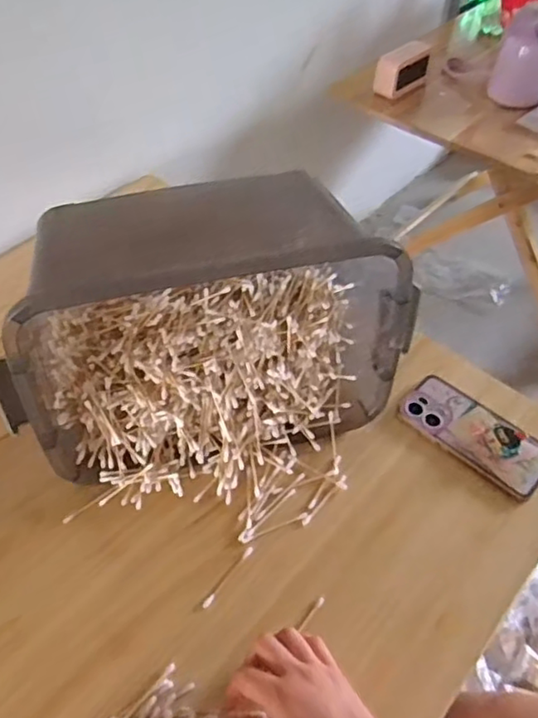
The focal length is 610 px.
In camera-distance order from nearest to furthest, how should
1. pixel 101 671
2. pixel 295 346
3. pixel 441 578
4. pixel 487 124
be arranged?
pixel 101 671, pixel 441 578, pixel 295 346, pixel 487 124

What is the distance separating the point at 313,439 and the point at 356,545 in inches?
4.79

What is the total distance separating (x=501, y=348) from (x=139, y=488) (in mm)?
1321

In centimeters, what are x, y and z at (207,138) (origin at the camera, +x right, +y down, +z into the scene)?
(-13.3, -47.5, 128.6)

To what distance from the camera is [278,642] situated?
0.516 metres

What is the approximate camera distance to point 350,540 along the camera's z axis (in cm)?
62.0

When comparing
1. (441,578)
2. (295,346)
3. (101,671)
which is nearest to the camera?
(101,671)

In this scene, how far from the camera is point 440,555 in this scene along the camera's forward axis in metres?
0.620

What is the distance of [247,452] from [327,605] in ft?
0.554

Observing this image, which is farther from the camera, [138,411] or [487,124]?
[487,124]

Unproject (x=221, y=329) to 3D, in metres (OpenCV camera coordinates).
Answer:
(-0.051, -0.032, 0.644)

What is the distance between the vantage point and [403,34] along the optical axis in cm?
138.0

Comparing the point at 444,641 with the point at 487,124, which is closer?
the point at 444,641

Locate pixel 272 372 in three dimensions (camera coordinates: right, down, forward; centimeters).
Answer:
(0.3, 1.4, 65.8)

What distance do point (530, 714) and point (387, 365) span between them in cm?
32.5

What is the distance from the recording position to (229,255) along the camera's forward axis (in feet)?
1.825

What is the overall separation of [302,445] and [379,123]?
87.3cm

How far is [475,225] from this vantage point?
65.67 inches

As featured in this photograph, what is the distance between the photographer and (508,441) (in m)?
0.682

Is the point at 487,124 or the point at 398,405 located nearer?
the point at 398,405

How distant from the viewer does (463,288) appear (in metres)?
1.745

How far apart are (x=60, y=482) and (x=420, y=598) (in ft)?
1.234

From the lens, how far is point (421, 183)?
78.62 inches
